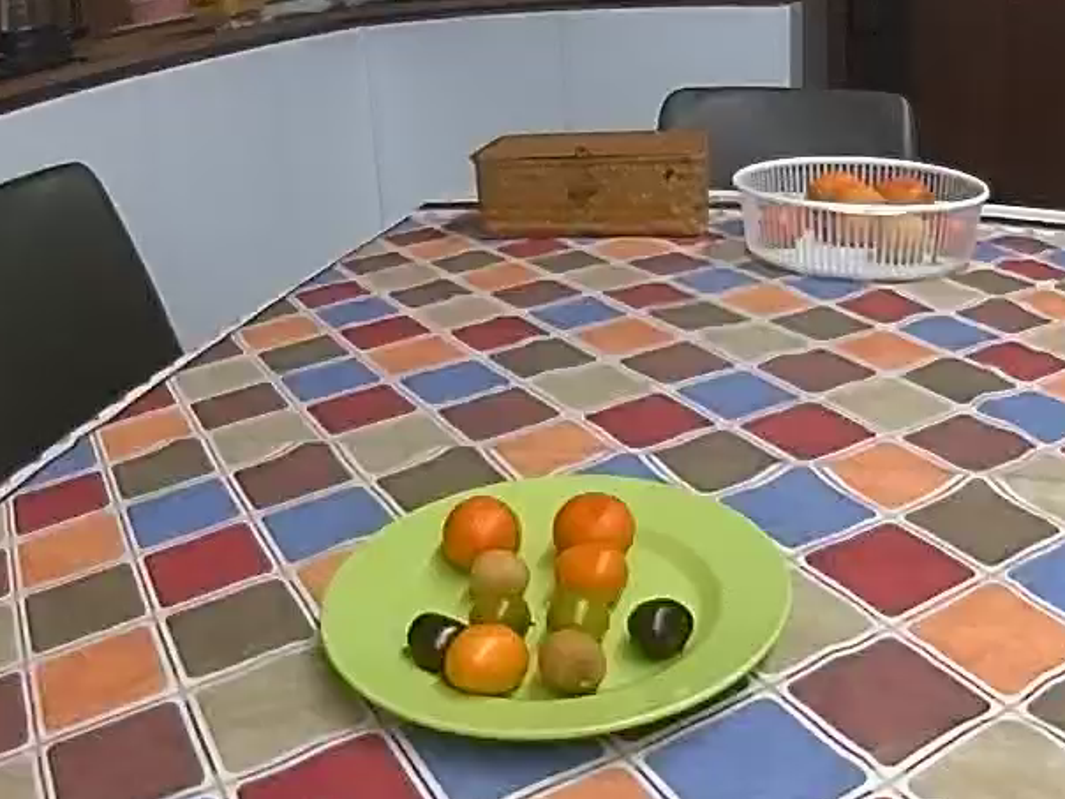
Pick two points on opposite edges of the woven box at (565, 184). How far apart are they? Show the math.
True span ≈ 24.6 cm
Endpoints: (476, 184), (706, 184)
Span in the image = 706 - 476 = 230 px
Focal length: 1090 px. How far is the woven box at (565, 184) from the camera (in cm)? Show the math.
Distance from the camera = focal length · true span / span in the image = 1090 · 24.6 / 230 = 116.6 cm
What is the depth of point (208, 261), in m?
1.614
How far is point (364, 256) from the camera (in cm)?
112.5
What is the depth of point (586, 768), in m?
0.415
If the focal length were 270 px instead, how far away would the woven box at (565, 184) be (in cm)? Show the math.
Distance from the camera = focal length · true span / span in the image = 270 · 24.6 / 230 = 28.9 cm
